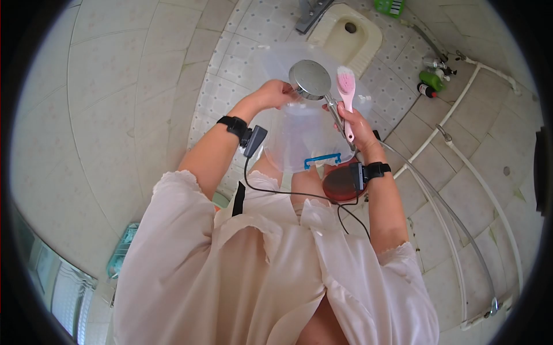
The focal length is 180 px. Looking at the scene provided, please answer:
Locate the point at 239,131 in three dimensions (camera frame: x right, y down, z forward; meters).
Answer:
(-0.078, -0.081, 0.333)

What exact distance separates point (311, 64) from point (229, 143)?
0.267 meters

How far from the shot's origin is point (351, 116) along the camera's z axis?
389 mm

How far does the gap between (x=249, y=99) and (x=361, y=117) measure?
276 millimetres

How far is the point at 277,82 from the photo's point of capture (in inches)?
15.80

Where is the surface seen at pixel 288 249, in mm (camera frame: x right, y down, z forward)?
(11, 102, 219)

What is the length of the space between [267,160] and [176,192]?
50.7 cm

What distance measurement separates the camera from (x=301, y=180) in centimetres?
68.9

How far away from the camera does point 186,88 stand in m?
0.827

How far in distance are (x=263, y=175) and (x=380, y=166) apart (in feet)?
1.216

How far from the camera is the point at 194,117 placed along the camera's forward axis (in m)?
1.156

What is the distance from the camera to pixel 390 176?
1.168ft

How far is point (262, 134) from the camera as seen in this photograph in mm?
363

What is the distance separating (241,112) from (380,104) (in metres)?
1.005

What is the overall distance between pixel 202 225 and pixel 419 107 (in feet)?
4.227

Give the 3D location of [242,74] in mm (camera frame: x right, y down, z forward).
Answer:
(-229, -597, 946)

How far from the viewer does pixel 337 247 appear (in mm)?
231

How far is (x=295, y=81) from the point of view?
35.1 cm
